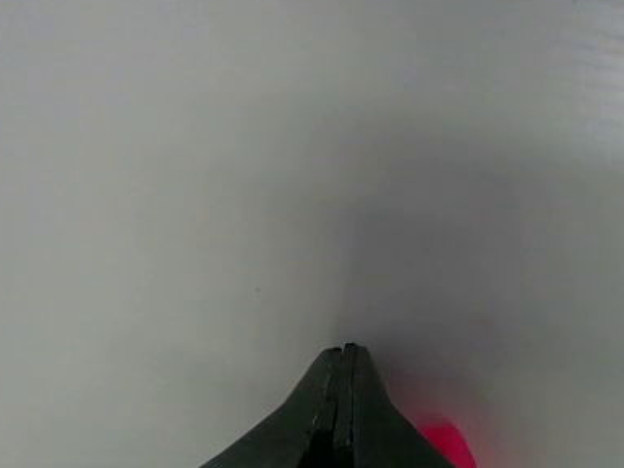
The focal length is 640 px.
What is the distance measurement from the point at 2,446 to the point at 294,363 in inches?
4.10

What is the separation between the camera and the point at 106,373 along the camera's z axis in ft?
0.579

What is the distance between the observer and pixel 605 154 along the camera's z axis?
12.0 centimetres

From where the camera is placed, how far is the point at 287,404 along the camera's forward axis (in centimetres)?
10.5

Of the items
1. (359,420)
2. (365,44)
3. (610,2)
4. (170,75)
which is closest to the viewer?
(359,420)

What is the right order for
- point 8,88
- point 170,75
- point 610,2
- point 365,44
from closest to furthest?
point 610,2 → point 365,44 → point 170,75 → point 8,88

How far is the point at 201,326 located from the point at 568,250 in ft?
0.293

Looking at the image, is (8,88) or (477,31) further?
(8,88)

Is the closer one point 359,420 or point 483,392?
point 359,420

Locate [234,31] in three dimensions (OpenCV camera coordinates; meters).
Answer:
(-0.017, -0.046, 0.150)

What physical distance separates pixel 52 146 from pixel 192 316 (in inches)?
2.31

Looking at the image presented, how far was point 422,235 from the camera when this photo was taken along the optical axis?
0.137m

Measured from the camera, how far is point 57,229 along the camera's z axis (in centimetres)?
17.8

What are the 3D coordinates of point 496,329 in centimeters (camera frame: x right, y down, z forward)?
(3.9, 2.0, 13.2)

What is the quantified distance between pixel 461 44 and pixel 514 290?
0.051 metres

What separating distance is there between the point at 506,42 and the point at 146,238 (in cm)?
9.7

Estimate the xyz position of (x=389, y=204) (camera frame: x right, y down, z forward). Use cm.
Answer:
(1.7, -0.6, 13.9)

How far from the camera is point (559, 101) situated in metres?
0.123

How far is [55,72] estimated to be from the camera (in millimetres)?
172

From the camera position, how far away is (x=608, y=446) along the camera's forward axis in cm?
12.4

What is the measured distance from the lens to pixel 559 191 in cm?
12.4

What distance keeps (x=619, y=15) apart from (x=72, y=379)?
0.530 ft

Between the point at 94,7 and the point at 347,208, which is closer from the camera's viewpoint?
the point at 347,208
